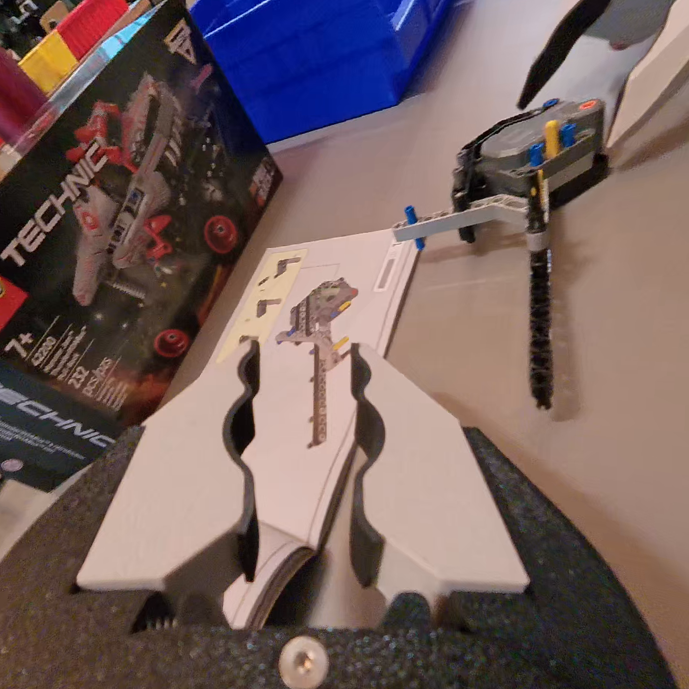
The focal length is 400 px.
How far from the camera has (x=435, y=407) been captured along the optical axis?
103 millimetres

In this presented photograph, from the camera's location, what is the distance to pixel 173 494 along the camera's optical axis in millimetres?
72

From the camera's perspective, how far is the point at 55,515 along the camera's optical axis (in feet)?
0.214

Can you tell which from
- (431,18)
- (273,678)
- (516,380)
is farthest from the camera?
(431,18)

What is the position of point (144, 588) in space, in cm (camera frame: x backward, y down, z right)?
(-5.5, 3.8, -3.1)

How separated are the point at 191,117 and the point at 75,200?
112 millimetres

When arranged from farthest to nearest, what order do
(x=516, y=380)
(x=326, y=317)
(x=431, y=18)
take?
(x=431, y=18)
(x=326, y=317)
(x=516, y=380)

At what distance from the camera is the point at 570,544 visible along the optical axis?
69 millimetres

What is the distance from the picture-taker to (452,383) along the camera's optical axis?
0.621 ft

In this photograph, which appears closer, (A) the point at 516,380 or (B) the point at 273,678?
(B) the point at 273,678

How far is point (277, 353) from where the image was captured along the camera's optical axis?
247 mm

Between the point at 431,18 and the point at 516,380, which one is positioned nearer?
the point at 516,380

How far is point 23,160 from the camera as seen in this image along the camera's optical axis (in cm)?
20.2

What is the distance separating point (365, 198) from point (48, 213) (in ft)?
0.660

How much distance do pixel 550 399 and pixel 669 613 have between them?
7.6cm

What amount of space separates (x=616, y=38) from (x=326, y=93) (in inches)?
8.25

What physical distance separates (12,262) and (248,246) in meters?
0.173

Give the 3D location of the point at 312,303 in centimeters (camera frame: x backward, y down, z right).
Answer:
(-26.1, -2.4, -2.2)

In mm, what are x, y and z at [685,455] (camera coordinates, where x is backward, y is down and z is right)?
(-140, 38, 112)

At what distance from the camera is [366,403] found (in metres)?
0.103

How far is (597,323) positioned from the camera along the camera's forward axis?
18.1 cm

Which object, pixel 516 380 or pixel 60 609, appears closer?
pixel 60 609

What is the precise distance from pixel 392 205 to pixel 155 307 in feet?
0.572
